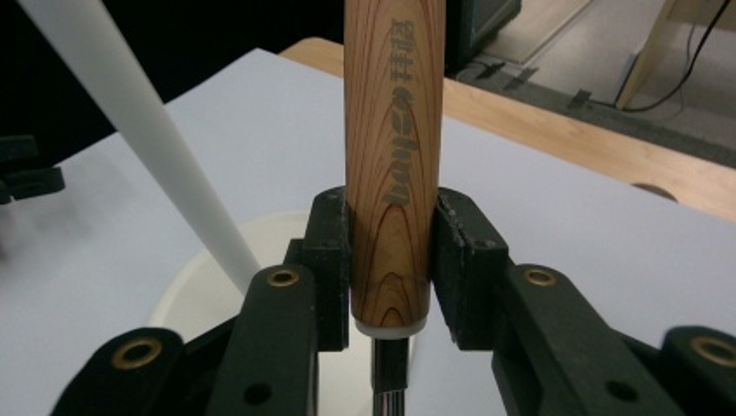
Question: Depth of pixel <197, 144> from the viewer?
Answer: 46.6 cm.

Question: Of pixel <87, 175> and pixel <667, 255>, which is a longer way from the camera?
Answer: Pixel <87, 175>.

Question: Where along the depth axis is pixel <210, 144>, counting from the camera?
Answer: 46.1 cm.

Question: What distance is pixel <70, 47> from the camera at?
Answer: 12.1 cm.

